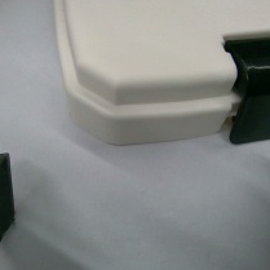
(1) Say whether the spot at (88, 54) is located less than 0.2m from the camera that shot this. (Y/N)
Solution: Y
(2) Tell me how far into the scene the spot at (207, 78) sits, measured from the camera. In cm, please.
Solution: 9.1cm or so.
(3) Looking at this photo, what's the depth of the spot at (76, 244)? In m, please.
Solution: 0.090m or so.
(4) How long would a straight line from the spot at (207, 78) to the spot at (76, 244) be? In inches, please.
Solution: 2.7in or so.
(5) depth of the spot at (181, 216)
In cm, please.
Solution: Depth: 9.6cm.
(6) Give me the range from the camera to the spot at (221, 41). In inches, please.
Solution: 3.8in, roughly.
